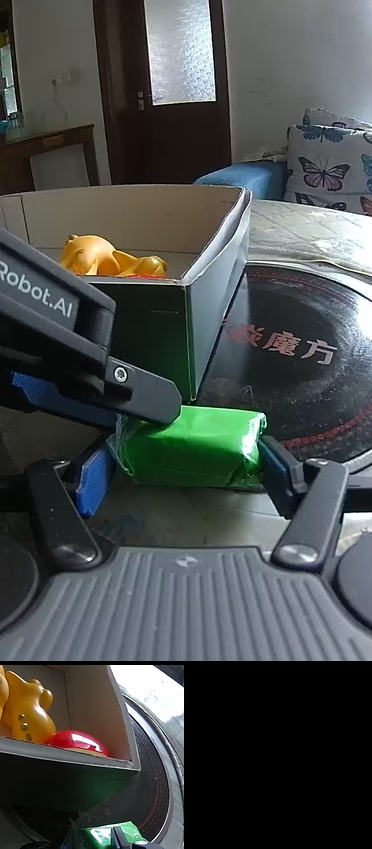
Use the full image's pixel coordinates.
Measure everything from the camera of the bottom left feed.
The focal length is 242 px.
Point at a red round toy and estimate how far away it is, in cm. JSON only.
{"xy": [78, 742], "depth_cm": 15.4}
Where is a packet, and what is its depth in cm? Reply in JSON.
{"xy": [95, 846], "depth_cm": 14.5}
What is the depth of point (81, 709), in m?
0.229
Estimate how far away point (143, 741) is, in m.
0.317
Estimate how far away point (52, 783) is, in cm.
14.3
